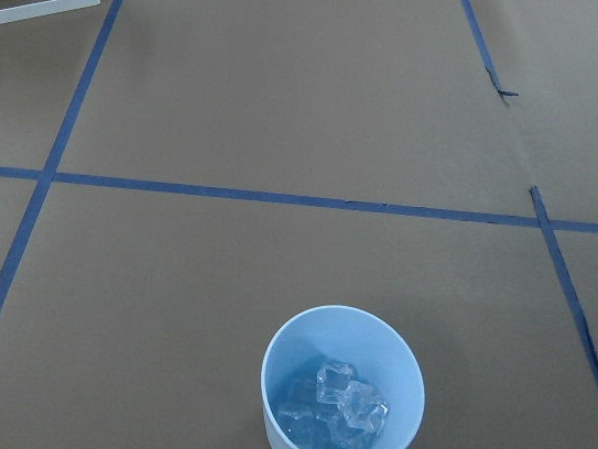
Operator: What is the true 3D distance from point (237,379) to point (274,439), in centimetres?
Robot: 7.3 centimetres
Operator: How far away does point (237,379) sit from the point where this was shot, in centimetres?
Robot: 31.9 centimetres
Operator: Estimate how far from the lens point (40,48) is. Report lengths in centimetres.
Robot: 47.0 centimetres
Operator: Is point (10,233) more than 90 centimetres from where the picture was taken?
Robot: No
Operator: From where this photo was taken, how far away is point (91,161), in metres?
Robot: 0.402 metres
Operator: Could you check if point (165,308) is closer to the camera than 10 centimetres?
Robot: No
